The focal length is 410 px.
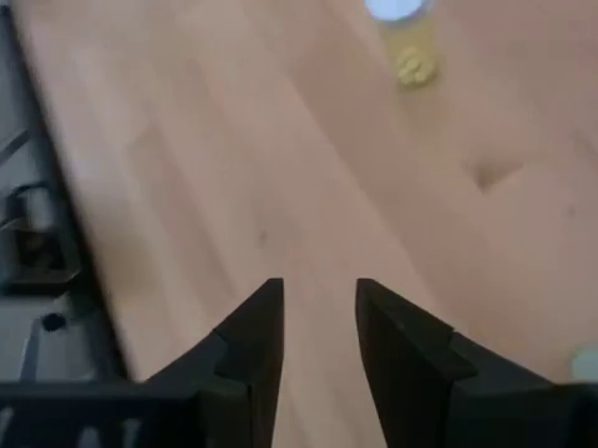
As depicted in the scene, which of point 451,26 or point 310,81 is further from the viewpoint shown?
point 310,81

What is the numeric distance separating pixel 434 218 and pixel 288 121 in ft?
0.344

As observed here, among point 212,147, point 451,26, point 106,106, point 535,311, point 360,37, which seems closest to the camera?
point 535,311

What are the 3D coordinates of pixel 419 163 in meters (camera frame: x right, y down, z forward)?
(0.062, -0.031, 0.212)

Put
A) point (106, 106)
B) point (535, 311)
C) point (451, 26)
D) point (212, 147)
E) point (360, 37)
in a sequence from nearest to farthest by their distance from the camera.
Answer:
point (535, 311) < point (451, 26) < point (360, 37) < point (212, 147) < point (106, 106)

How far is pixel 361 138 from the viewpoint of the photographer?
0.227 meters

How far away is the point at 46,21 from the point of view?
1.237 feet

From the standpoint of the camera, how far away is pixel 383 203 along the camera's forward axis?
0.216m

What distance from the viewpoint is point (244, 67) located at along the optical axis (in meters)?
0.270

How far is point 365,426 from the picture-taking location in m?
0.199

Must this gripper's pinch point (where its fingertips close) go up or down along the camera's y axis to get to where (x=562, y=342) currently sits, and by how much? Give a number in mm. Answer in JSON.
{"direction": "down", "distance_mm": 32}

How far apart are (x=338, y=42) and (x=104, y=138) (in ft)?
0.635

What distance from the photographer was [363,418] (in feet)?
0.657

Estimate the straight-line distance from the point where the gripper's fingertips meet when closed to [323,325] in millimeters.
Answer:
113

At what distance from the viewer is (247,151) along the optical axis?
25.6cm

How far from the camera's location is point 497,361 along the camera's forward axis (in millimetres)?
64

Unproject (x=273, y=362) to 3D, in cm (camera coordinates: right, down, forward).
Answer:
(-0.5, 2.5, 7.2)

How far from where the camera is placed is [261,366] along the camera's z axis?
0.061 m

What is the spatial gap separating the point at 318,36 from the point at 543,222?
16.6 cm

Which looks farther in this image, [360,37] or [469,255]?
[360,37]

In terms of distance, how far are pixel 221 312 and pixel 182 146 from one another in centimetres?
11.8

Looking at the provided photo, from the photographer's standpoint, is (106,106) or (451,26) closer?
(451,26)

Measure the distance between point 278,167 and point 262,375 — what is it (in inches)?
7.61

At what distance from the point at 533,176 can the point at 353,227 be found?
8.9 centimetres

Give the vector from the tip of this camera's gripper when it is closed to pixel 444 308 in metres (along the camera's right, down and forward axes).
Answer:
(0.061, 0.022, 0.086)

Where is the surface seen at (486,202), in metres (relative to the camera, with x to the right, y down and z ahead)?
(0.090, -0.010, 0.196)

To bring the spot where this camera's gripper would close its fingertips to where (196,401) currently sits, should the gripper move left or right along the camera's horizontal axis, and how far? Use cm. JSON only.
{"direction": "left", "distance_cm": 1.6}
